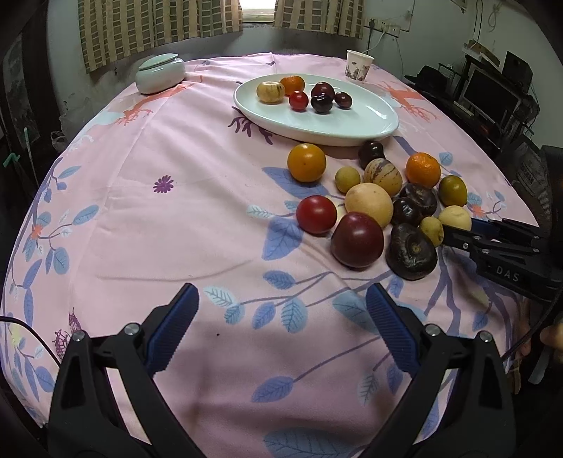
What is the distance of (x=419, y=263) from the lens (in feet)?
0.463

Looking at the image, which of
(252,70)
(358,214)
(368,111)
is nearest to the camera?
(358,214)

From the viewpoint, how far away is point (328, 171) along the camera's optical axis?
0.225 m

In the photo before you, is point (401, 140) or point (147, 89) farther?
point (147, 89)

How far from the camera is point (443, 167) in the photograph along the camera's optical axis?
255 mm

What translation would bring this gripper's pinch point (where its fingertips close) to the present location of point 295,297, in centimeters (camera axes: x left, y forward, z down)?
(-1.0, 1.4, 1.7)

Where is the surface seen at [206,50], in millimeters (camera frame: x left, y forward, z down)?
(402, 829, -920)

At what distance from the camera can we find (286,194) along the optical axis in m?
0.205

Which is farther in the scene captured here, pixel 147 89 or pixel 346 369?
pixel 147 89

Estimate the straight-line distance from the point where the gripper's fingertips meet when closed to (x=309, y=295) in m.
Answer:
0.029

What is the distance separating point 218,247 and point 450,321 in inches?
7.79

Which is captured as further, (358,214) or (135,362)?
(358,214)

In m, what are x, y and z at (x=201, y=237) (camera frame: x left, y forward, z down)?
(0.066, 0.170, 0.012)

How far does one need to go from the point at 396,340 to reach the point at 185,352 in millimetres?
126

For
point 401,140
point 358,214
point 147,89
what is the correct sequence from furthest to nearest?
point 147,89 > point 401,140 > point 358,214

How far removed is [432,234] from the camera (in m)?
0.158

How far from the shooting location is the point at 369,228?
14.4cm

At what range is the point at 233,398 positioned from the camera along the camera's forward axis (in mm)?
97

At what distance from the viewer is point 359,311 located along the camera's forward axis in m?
0.136

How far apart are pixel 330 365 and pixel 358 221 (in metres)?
0.100

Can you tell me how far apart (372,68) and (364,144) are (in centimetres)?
59.9

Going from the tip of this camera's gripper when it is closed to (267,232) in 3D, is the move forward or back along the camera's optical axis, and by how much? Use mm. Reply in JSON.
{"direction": "forward", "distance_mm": 45}

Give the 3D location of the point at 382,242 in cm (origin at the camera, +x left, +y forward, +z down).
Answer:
(-7.4, 14.6, 1.4)

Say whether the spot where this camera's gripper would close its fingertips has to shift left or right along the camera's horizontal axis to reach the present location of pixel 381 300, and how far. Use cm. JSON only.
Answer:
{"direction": "right", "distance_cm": 5.0}

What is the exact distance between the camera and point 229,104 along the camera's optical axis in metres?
0.315

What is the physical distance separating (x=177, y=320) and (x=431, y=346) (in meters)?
0.107

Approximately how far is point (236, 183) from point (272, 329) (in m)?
0.138
